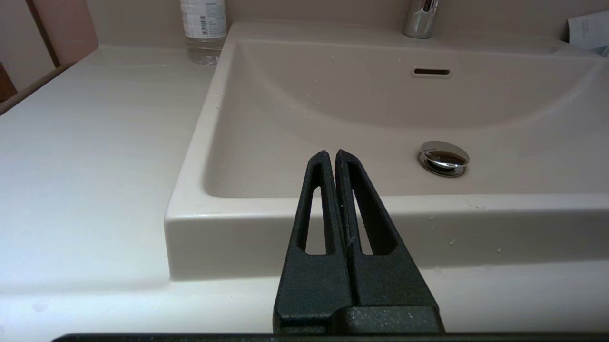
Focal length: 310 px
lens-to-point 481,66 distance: 0.49 m.
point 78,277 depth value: 0.21 m.
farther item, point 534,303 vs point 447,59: Point 447,59.
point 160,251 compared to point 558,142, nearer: Point 160,251.
